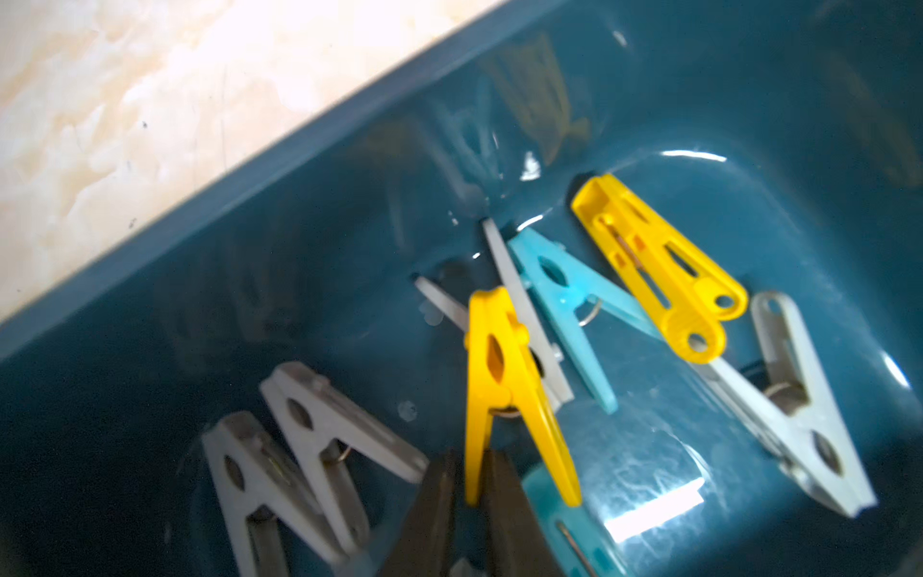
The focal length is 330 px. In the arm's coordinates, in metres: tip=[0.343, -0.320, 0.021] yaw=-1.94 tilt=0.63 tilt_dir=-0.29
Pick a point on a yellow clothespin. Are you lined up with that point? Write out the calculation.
Yellow clothespin: at (504, 390)
Where the gripper would land if it went straight down: (467, 468)
Error right in the picture ≈ 0.011 m
Error up in the picture ≈ 0.022 m
Picture right, in the arm's axes = (cos(yaw), sin(yaw)) = (cos(-1.94), sin(-1.94)) = (-0.361, -0.933)
Picture up, in the arm's axes = (-sin(yaw), cos(yaw)) = (0.933, -0.361)
Move = error right × picture right + error up × picture up = 0.011 × (-0.361, -0.933) + 0.022 × (0.933, -0.361) = (0.017, -0.018) m
Goal = tip + move = (0.343, -0.320) + (0.017, -0.018) = (0.360, -0.338) m
Length of the move = √(0.017² + (-0.018)²) = 0.025 m
Lined up (within 0.02 m)? 0.025 ≥ 0.02, so no
